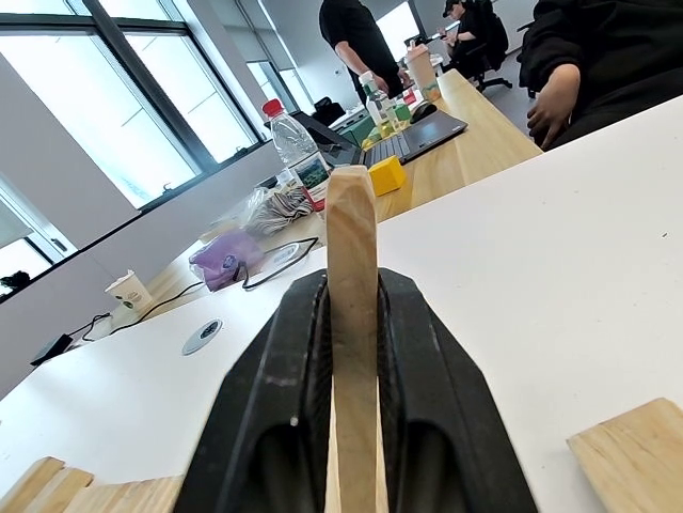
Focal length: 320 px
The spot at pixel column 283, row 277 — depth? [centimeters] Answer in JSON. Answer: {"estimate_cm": 45.9}
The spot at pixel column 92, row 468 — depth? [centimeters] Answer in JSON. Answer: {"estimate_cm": 30.1}
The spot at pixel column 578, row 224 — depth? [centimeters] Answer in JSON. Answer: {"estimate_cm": 23.5}
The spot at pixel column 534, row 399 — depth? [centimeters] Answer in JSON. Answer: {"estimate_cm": 15.3}
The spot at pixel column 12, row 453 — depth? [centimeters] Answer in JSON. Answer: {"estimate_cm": 43.3}
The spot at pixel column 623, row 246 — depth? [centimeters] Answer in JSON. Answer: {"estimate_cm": 19.8}
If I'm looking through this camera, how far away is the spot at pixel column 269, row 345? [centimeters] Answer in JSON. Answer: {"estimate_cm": 6.7}
